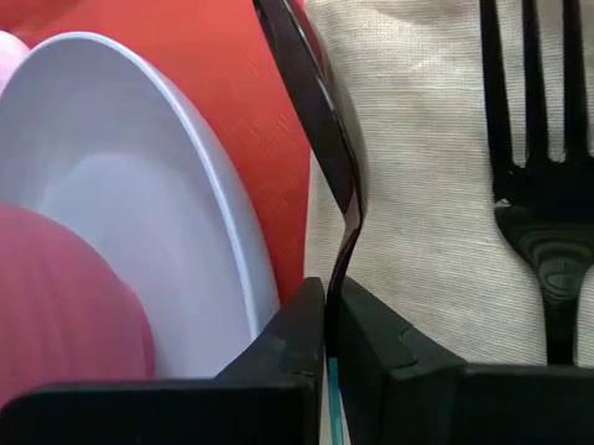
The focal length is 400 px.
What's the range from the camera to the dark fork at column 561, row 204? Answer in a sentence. The distance from the camera to the dark fork at column 561, row 204 is 91 mm.
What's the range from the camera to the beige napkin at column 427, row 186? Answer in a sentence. The distance from the camera to the beige napkin at column 427, row 186 is 110 mm.
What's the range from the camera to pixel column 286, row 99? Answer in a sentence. The distance from the camera to pixel column 286, row 99 is 140 mm.
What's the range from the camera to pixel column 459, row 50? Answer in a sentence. The distance from the camera to pixel column 459, row 50 is 104 mm.
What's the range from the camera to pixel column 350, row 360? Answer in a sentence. The distance from the camera to pixel column 350, row 360 is 78 mm.
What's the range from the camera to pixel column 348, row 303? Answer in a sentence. The distance from the camera to pixel column 348, row 303 is 84 mm.
